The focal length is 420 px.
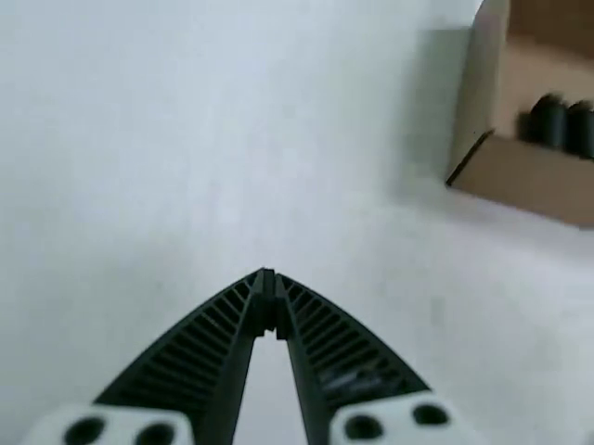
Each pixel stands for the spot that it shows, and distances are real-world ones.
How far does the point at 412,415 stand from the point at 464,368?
0.475 feet

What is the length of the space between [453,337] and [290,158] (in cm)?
13.1

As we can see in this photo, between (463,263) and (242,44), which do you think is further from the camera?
(242,44)

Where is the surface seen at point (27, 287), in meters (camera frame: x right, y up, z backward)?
(-0.130, -0.032, -0.203)

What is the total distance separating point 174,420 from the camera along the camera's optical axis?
72mm

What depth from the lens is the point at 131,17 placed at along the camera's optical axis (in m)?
0.282

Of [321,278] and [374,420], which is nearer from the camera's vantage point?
[374,420]

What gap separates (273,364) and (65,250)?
119 mm

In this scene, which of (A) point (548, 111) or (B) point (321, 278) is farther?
(A) point (548, 111)

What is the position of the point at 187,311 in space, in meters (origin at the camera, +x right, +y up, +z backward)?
(-0.054, -0.043, -0.204)

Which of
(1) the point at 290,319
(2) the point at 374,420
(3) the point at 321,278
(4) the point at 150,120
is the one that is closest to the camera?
(2) the point at 374,420

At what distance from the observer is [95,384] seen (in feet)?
0.610

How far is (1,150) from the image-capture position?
235mm

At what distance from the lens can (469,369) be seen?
20.3 centimetres

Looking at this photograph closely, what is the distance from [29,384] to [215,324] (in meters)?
0.133

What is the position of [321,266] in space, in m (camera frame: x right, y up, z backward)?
(0.013, -0.023, -0.219)

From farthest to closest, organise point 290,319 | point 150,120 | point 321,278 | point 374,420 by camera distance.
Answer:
point 150,120
point 321,278
point 290,319
point 374,420

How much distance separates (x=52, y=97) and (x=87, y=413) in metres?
0.235

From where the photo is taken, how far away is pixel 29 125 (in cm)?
24.3

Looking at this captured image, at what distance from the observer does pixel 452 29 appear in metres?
0.305

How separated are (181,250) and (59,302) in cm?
6.1

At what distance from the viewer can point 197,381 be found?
0.287ft

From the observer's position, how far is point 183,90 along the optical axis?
26.1 centimetres
